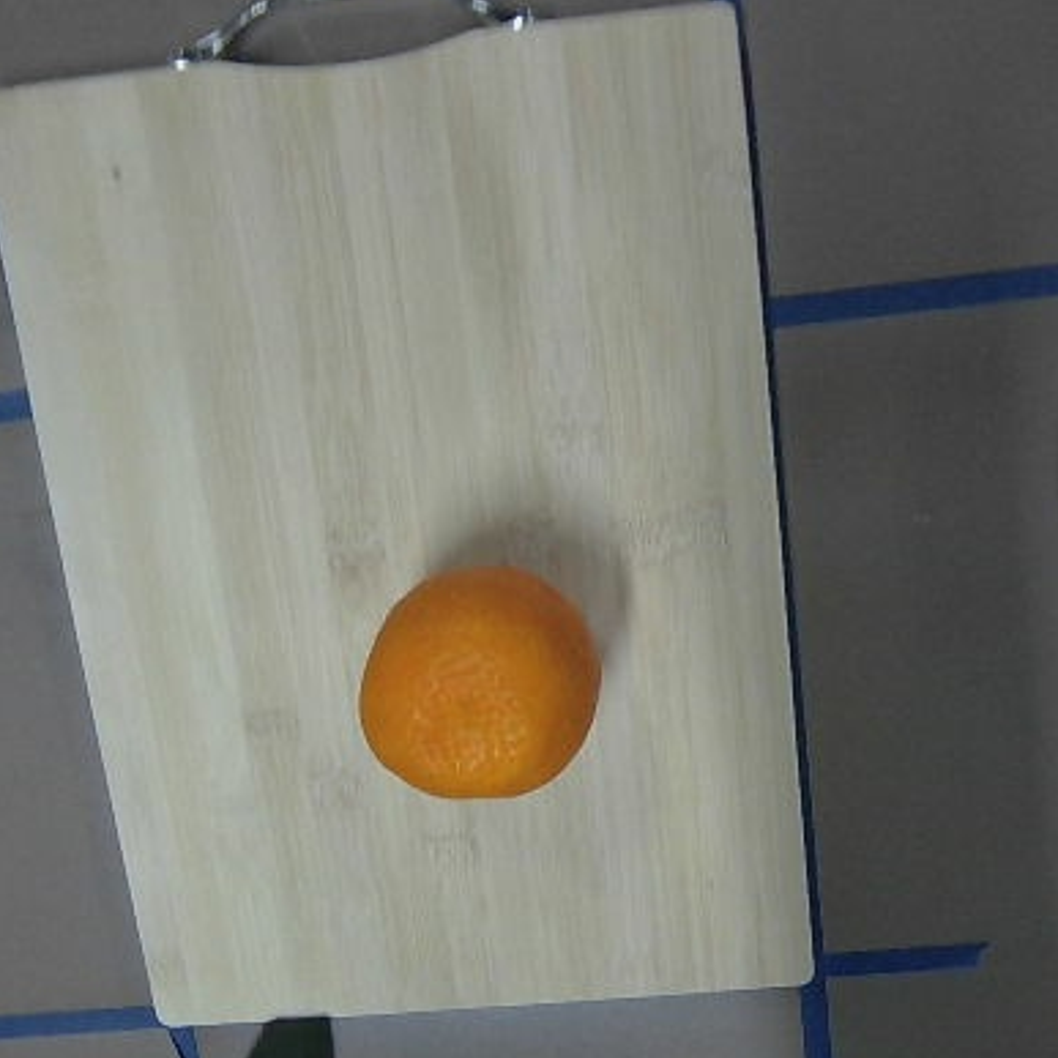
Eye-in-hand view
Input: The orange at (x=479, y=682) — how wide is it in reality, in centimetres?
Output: Close to 6.9 centimetres.
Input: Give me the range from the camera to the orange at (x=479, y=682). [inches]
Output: The camera is 14.0 inches from the orange at (x=479, y=682).
